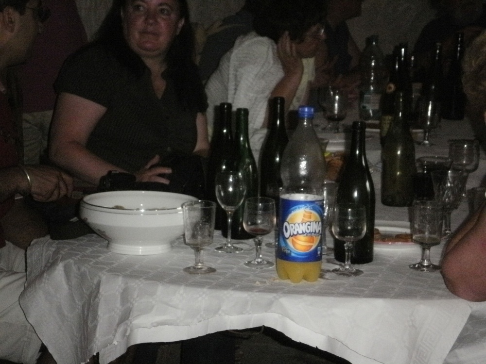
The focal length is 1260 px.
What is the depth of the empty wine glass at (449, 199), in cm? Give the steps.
Edge pixels: (438, 170), (447, 237)
Real size: about 15.5 cm
Size in the image = sqrt((447 - 438)^2 + (237 - 170)^2) = 68 px
Distance from the camera = focal length * real size / size in the image = 1260 * 15.5 / 68 = 287.2 cm
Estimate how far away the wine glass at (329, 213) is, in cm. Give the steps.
Edge pixels: (330, 180), (330, 254)
Real size: about 16.1 cm
Size in the image = 254 - 180 = 74 px
Distance from the camera = focal length * real size / size in the image = 1260 * 16.1 / 74 = 274.1 cm
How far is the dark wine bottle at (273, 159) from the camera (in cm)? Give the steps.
Edge pixels: (280, 97), (266, 197)
Real size: about 24.3 cm
Size in the image = sqrt((280 - 266)^2 + (197 - 97)^2) = 101 px
Distance from the camera = focal length * real size / size in the image = 1260 * 24.3 / 101 = 303.1 cm
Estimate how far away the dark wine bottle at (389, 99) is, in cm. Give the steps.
Edge pixels: (405, 43), (382, 144)
Real size: about 32.0 cm
Size in the image = sqrt((405 - 382)^2 + (144 - 43)^2) = 104 px
Distance from the camera = focal length * real size / size in the image = 1260 * 32.0 / 104 = 387.7 cm
